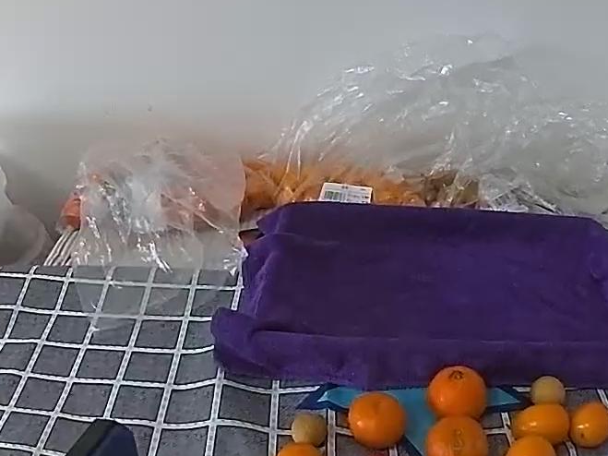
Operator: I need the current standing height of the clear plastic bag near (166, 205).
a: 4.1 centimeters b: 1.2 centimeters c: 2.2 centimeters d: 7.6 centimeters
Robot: d
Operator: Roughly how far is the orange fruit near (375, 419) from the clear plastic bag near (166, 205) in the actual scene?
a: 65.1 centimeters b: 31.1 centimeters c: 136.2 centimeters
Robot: b
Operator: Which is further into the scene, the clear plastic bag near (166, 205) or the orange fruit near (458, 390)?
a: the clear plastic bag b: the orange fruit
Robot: a
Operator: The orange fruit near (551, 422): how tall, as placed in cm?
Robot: 2.2 centimeters
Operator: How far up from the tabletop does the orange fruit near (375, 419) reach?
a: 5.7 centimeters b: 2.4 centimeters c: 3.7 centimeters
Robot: b
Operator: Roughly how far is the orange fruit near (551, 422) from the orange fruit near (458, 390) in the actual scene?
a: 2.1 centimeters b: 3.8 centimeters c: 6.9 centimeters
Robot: c
